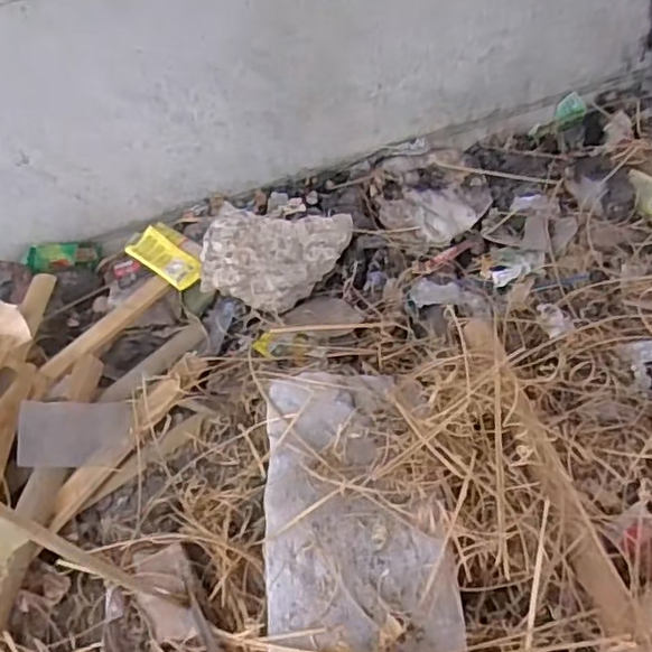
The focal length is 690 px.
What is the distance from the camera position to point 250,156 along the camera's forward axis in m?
1.15

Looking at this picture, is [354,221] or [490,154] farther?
[490,154]

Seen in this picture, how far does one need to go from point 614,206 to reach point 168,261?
2.440 ft

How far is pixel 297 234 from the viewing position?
42.20 inches

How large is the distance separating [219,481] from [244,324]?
276mm

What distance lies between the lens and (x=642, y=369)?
3.063 feet

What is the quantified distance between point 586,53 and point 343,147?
48.6 cm

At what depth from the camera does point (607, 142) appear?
1264 millimetres

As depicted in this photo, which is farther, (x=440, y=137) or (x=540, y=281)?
(x=440, y=137)

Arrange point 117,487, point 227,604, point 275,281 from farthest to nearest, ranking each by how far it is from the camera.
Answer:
point 275,281
point 117,487
point 227,604

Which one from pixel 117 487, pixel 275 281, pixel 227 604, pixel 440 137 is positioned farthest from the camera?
pixel 440 137

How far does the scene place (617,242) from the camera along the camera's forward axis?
1122mm

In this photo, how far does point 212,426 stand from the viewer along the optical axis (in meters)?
0.91

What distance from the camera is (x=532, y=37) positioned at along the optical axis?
1.19 m

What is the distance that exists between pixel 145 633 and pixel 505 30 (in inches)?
41.80

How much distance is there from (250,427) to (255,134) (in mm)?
497

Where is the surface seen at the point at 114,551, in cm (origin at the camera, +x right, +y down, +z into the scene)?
(-25.4, 27.1, 82.6)

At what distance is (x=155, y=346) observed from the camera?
103.6 centimetres

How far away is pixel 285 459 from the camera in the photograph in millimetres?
787

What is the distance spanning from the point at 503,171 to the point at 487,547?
0.78m

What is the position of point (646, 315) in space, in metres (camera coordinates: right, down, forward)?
(0.469, -0.016, 1.004)

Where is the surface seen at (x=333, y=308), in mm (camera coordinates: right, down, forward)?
(11, -27, 1050)

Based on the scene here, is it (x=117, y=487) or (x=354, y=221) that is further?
(x=354, y=221)
